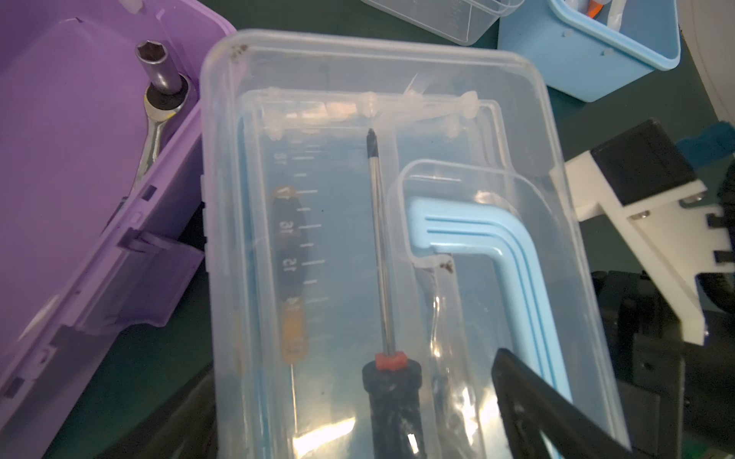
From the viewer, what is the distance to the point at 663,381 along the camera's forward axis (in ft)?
0.431

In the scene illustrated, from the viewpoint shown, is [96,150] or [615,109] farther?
[615,109]

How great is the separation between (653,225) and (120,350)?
0.980ft

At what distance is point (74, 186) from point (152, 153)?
0.158 ft

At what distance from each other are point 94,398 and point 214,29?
21.1cm

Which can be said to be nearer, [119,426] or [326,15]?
[119,426]

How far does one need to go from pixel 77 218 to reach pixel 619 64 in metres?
0.463

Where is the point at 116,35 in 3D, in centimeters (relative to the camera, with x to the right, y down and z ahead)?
(-17.6, -12.6, 18.1)

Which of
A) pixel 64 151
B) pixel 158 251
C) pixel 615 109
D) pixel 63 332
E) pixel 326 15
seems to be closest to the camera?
pixel 63 332

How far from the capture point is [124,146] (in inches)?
6.86

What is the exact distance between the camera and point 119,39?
0.182 metres

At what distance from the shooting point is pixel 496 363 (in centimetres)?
9.5

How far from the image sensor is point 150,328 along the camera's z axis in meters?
0.164

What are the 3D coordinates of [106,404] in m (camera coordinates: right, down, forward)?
(-0.154, 0.101, 0.153)

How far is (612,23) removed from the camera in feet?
0.926

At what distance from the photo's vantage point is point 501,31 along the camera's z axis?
0.269 meters

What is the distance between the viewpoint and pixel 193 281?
174 millimetres

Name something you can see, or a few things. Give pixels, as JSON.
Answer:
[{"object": "screwdriver", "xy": [381, 254]}]
